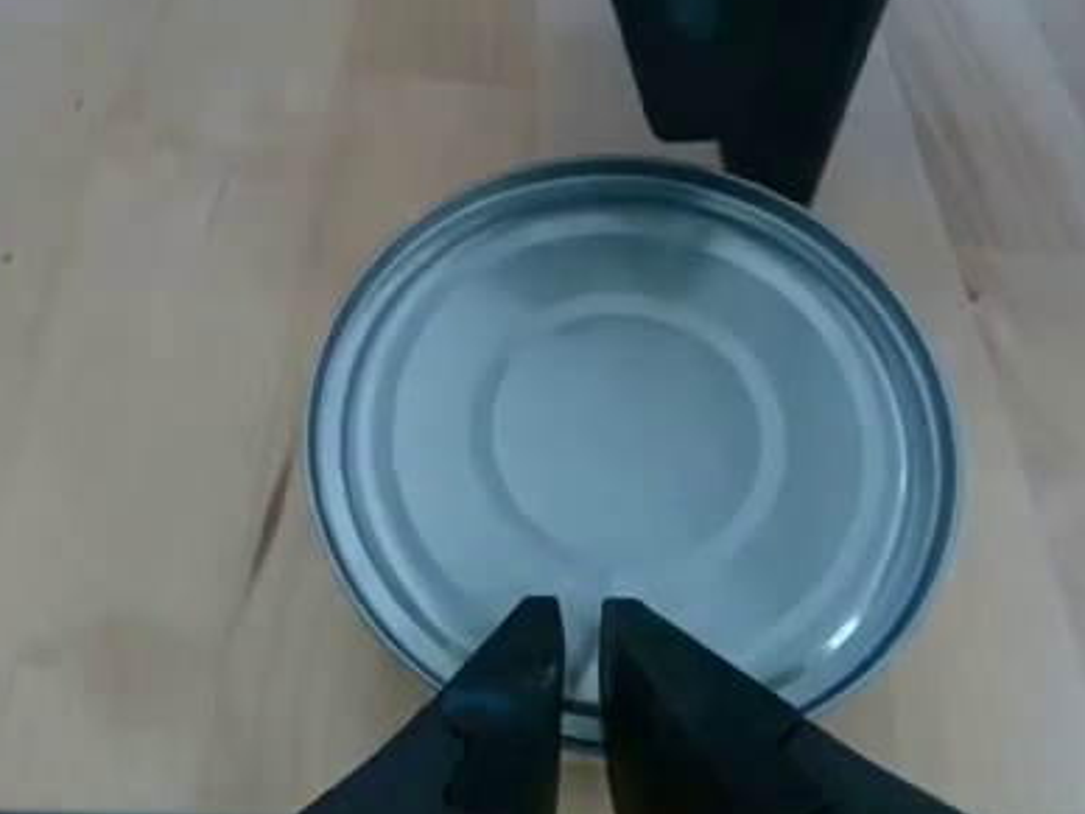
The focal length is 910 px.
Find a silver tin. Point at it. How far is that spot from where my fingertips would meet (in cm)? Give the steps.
Where the fingertips would meet: at (556, 652), depth ≈ 11.0 cm
Silver tin: at (627, 401), depth ≈ 12.8 cm
Ahead = object depth - fingertip depth = 12.8 - 11.0 = 1.8 cm
Right of the fingertips ≈ 1.2 cm
Down from the fingertips ≈ -3.2 cm
Total distance = √(ahead² + right² + down²) = √(1.8² + 1.2² + (-3.2)²) = 3.9 cm
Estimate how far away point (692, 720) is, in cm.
7.4
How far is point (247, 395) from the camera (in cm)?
15.6
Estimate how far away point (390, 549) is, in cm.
11.7
